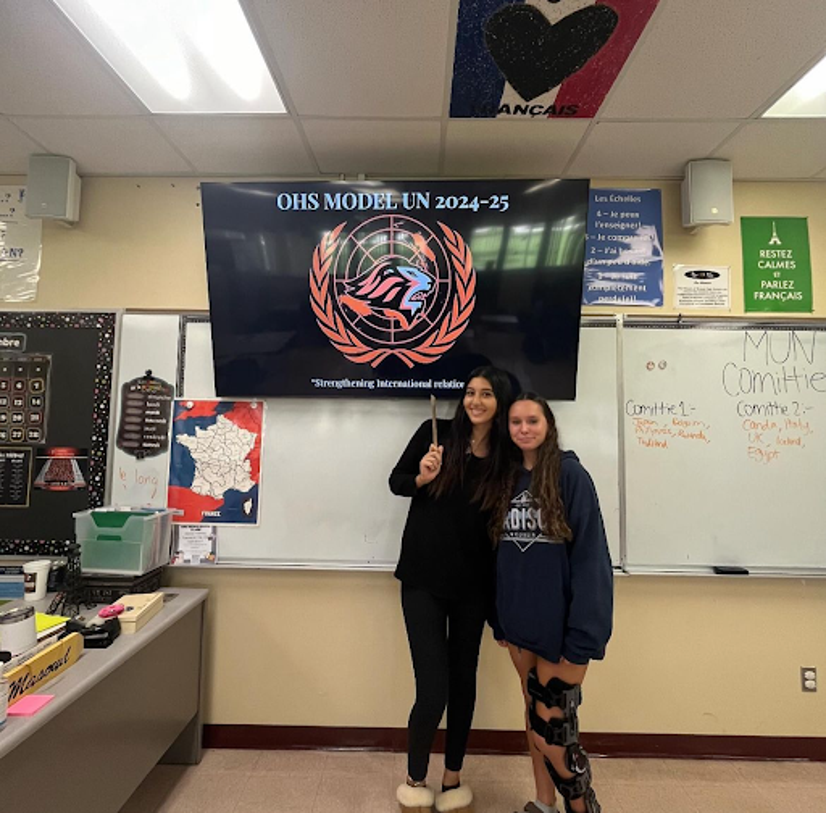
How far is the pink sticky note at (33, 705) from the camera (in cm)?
120.1
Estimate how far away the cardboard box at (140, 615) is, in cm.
175.1
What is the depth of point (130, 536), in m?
2.002
